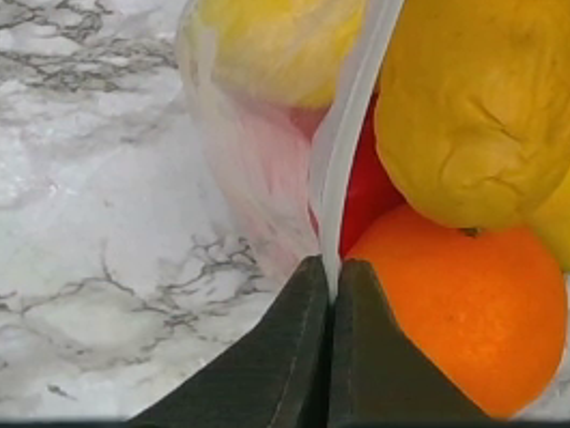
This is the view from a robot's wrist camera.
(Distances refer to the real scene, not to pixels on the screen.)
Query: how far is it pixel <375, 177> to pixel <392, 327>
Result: 162mm
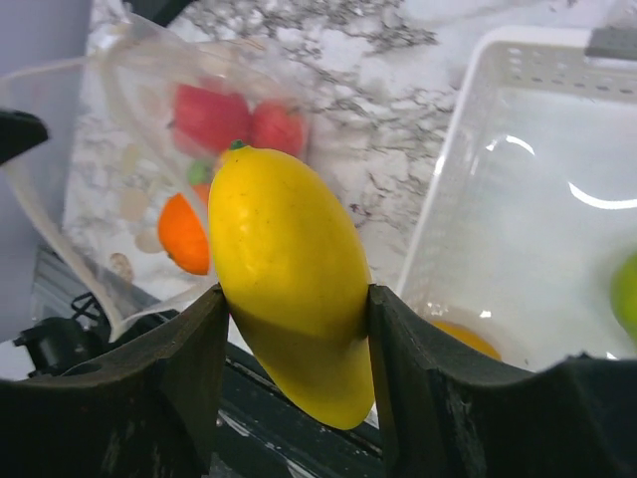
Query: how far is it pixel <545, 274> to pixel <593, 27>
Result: 196mm
